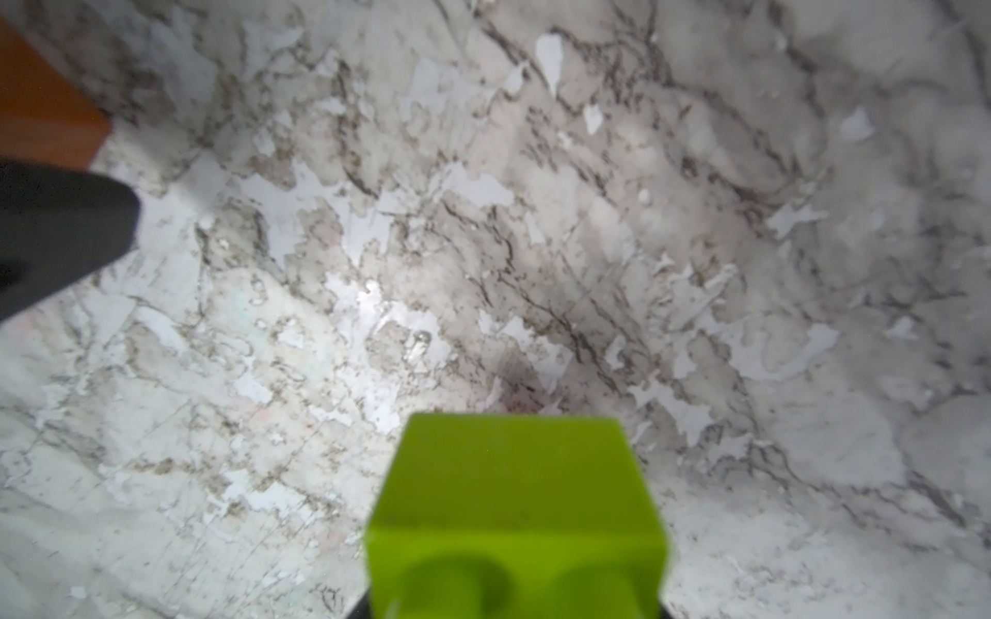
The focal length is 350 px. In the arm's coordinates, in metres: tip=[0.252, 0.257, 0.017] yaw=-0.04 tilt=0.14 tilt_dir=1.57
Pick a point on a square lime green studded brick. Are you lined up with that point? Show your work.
Square lime green studded brick: pixel (576, 559)
Where the gripper would land: (500, 472)
Gap right in the image ~ 0.012 m
Gap up in the image ~ 0.028 m, after correcting for the viewing angle (in raw pixels, the point is below the landing spot)
Image right, in the arm's axes = (cos(yaw), sin(yaw)) = (cos(-0.04), sin(-0.04)) = (0.999, -0.040)
Image up, in the arm's axes = (-sin(yaw), cos(yaw)) = (0.040, 0.999)
Move = gap right * image right + gap up * image up = 0.012 * (0.999, -0.040) + 0.028 * (0.040, 0.999) = (0.013, 0.027) m
Goal = tip + move = (0.252, 0.257) + (0.013, 0.027) = (0.265, 0.284) m
Length of the move = sqrt(0.013**2 + 0.027**2) = 0.030 m
Lined up (within 0.02 m)? 0.030 >= 0.02, so no
